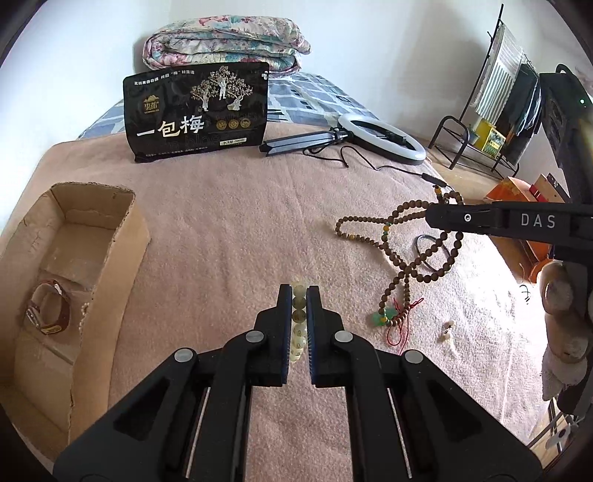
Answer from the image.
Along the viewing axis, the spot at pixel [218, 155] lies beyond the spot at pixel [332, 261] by 9.7 centimetres.
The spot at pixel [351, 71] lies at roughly 130.7 centimetres from the camera.
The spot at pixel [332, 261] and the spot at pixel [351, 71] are 163.1 centimetres apart.
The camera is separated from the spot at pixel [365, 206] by 33.0 centimetres.
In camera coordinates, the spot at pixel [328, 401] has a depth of 14.9 centimetres.
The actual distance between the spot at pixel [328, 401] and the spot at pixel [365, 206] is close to 26.5 centimetres.
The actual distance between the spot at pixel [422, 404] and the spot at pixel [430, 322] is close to 21.3 centimetres.
